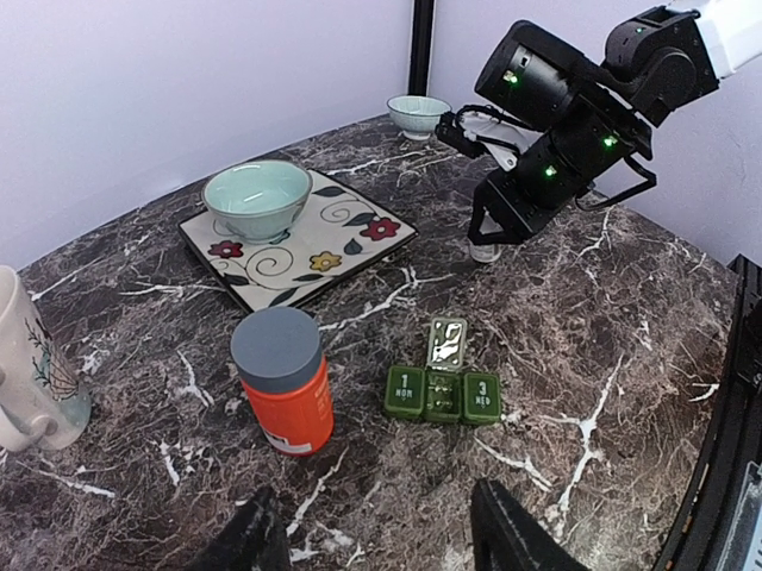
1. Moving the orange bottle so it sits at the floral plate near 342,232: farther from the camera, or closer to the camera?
farther
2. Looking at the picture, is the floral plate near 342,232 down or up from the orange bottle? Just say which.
up
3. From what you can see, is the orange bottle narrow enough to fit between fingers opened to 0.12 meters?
yep
